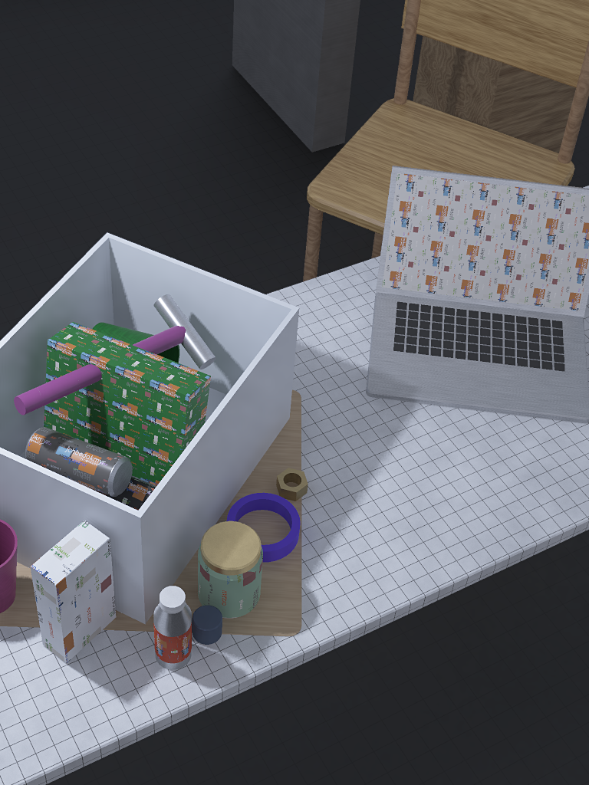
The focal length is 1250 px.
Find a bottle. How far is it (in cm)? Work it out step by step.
Position in the image: (172, 629)
Endpoints: (154, 627), (191, 627)
Size in the image = 191 - 154 = 37 px
True size ≈ 4.3 cm
Depth = focal length * true size / size in the image = 1250 * 4.3 / 37 = 145.3 cm
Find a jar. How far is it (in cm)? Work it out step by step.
Position in the image: (230, 568)
Endpoints: (230, 521), (230, 618)
Size in the image = 618 - 521 = 97 px
True size ≈ 12.5 cm
Depth = focal length * true size / size in the image = 1250 * 12.5 / 97 = 161.1 cm
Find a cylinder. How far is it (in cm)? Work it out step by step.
Position in the image: (207, 625)
Endpoints: (207, 605), (207, 644)
Size in the image = 644 - 605 = 39 px
True size ≈ 4.8 cm
Depth = focal length * true size / size in the image = 1250 * 4.8 / 39 = 153.8 cm
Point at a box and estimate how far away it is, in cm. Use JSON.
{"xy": [74, 590], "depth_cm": 144.4}
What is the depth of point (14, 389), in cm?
164.8
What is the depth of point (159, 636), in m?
1.48
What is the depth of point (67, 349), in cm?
160.1
